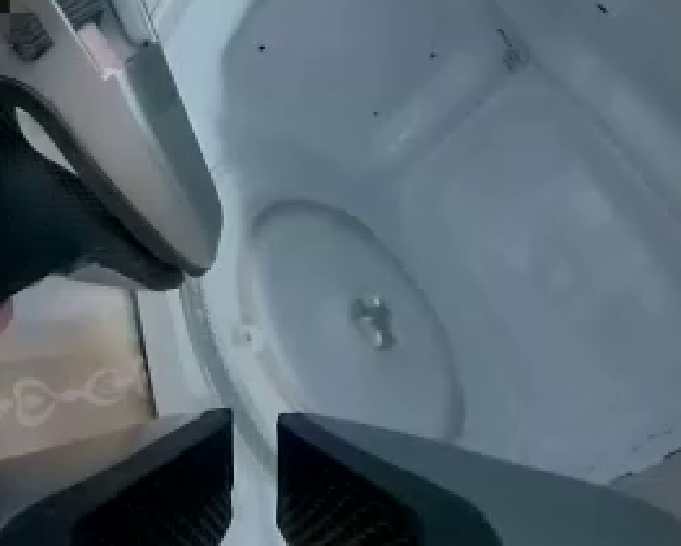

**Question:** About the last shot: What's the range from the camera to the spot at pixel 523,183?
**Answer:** approximately 31 cm

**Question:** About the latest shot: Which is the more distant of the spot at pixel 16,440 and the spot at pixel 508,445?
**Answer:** the spot at pixel 508,445

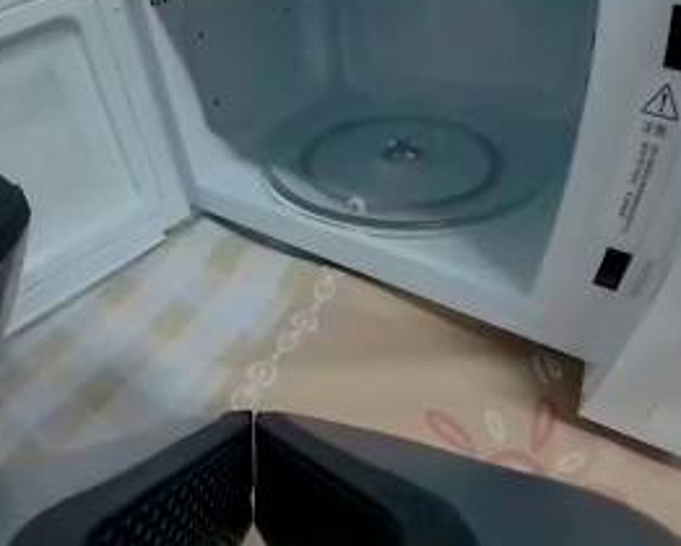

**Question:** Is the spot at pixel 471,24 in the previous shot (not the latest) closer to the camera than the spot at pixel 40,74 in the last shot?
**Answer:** no

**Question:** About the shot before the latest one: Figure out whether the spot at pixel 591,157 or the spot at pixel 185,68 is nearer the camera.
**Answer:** the spot at pixel 185,68

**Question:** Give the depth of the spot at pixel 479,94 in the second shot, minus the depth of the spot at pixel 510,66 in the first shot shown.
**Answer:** 10 cm

